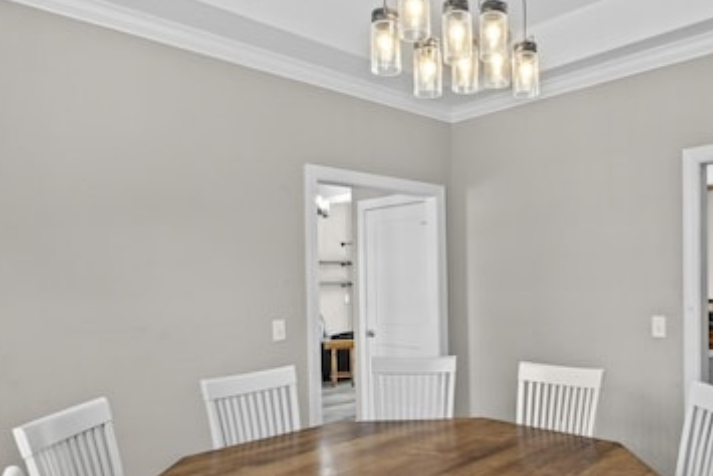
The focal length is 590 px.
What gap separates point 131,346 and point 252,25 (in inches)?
65.7

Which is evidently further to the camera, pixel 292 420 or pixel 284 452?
pixel 292 420

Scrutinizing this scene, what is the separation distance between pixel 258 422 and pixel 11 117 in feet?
5.34

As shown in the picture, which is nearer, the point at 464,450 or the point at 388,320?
the point at 464,450

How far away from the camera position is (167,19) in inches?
124

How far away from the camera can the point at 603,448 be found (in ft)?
6.25

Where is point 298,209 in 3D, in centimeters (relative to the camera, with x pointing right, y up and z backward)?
(-31, 15, -357)

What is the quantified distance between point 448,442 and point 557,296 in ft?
6.11

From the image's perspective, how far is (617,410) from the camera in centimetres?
329

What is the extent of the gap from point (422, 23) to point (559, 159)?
7.37ft

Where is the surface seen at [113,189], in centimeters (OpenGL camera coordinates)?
(-109, 21, -300)

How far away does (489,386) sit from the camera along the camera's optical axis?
4105mm

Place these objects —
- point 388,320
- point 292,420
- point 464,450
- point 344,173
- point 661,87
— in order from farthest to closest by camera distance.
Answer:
point 388,320
point 344,173
point 661,87
point 292,420
point 464,450

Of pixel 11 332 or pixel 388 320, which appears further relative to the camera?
pixel 388 320

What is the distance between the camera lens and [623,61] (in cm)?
332

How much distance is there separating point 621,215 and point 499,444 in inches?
74.5

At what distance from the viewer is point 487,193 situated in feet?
13.7

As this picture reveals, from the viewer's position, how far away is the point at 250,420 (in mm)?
2546

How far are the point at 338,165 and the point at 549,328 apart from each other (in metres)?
1.70

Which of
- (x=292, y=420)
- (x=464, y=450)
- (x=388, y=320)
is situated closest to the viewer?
(x=464, y=450)

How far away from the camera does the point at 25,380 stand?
2710 mm

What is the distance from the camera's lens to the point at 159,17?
10.3ft

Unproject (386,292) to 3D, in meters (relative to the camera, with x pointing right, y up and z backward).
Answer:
(0.26, -0.44, -4.72)
